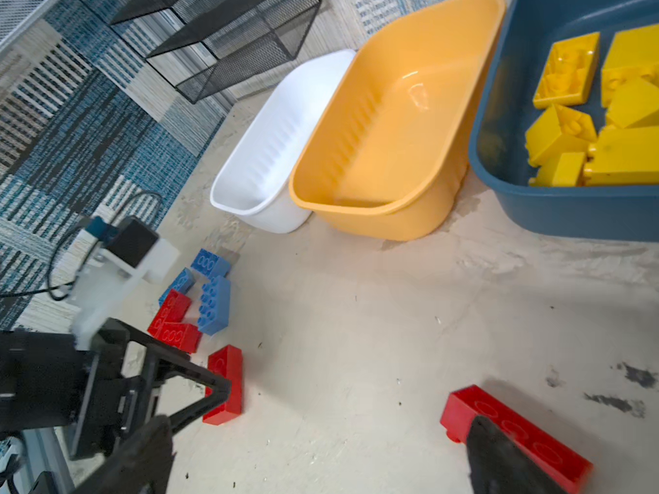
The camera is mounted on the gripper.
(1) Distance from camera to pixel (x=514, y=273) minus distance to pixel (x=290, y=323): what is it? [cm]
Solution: -10.0 centimeters
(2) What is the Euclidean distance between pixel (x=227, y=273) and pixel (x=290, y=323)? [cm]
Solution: 15.7 centimeters
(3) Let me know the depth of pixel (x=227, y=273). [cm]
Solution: 45.2 centimeters
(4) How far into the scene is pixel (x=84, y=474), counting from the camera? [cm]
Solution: 41.5 centimeters
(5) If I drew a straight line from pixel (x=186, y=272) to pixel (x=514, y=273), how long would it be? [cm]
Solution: 43.0 centimeters
